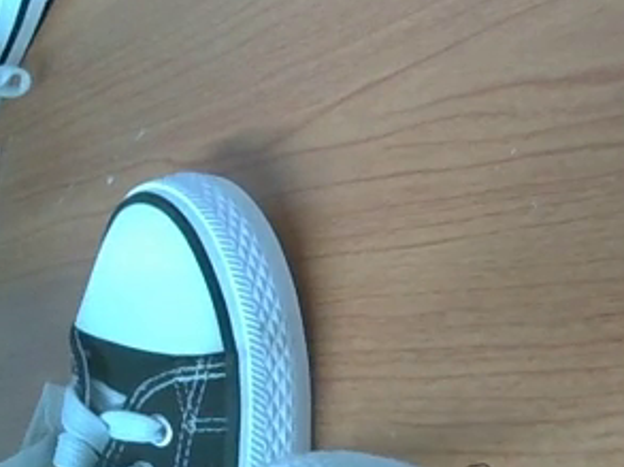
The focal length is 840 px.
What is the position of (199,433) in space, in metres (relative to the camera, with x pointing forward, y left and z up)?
(0.243, 0.031, -0.057)

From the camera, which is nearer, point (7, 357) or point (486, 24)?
point (486, 24)

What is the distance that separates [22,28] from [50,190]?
0.277 feet

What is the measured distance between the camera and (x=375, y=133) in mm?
257

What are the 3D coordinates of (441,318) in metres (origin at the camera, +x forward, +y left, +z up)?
(0.227, -0.036, -0.023)

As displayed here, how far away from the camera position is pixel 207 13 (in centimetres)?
33.0

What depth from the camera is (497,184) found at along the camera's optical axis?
22.2 centimetres

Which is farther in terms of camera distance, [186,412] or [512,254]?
[186,412]

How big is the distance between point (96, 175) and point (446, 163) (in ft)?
0.597

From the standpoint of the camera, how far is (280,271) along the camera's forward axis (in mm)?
255

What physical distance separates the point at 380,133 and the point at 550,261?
2.89 inches

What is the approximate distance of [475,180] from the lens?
227mm

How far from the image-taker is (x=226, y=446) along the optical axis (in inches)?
9.46

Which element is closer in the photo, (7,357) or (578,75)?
(578,75)

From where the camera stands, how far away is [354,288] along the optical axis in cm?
25.2

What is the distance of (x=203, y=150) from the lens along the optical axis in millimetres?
317

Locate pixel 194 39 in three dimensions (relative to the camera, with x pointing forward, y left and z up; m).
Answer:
(0.333, 0.044, 0.075)

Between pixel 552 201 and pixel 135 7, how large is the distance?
0.745ft

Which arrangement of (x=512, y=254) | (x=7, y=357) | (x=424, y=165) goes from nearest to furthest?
(x=512, y=254) → (x=424, y=165) → (x=7, y=357)

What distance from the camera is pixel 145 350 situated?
0.256 meters

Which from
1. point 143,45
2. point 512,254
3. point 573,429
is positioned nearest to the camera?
point 573,429

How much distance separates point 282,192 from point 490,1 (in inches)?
3.70

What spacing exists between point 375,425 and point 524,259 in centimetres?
6.6
